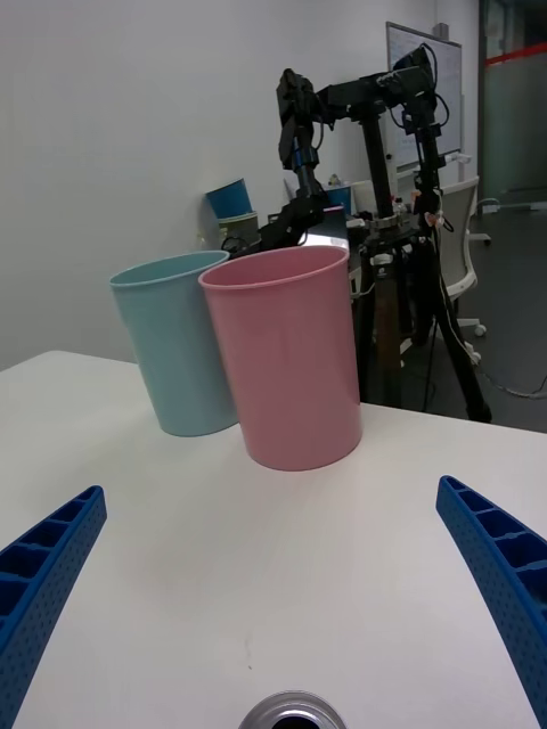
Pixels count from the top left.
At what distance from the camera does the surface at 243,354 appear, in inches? Around 18.1 inches.
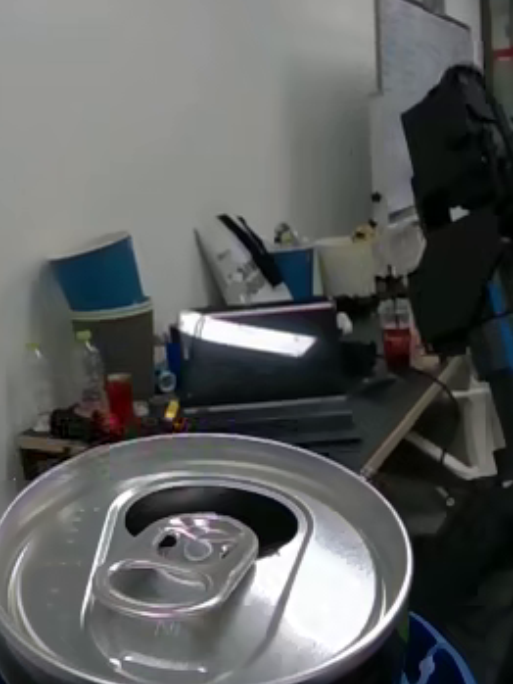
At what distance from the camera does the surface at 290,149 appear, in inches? Around 116.6 inches.
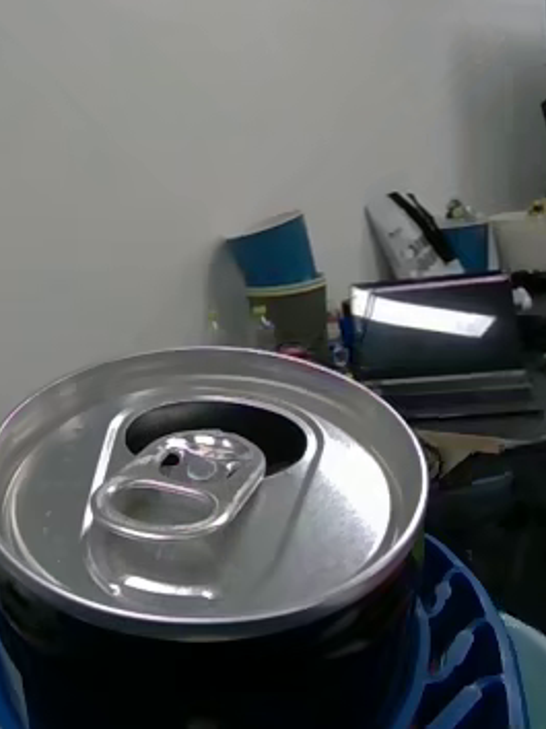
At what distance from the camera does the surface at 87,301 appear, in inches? Around 63.6 inches.
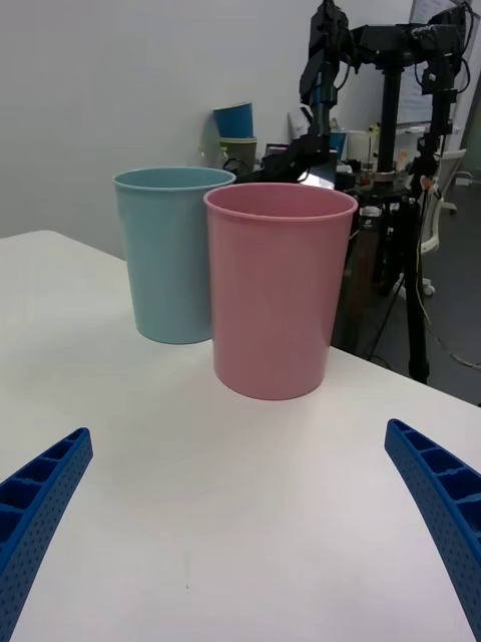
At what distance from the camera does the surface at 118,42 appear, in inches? Around 58.7 inches.
